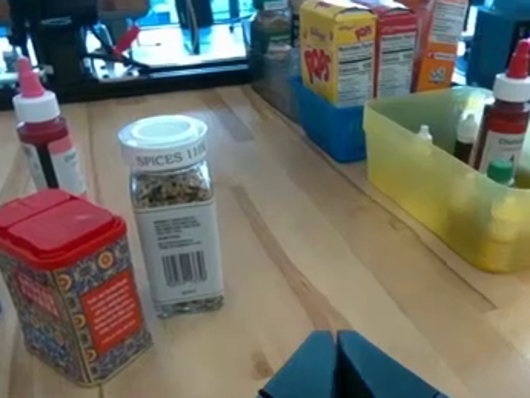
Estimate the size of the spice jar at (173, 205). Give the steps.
Real span ≈ 11.2 cm
Edges: (160, 116), (189, 312)
Apparent span = √((189 - 160)² + (312 - 116)²) = 198 px
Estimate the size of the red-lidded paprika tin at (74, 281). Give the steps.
Real span ≈ 9.9 cm
Edges: (36, 193), (114, 374)
Apparent span = √((114 - 36)² + (374 - 193)²) = 197 px
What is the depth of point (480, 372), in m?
0.27
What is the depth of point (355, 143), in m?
0.47
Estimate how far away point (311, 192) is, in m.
0.43
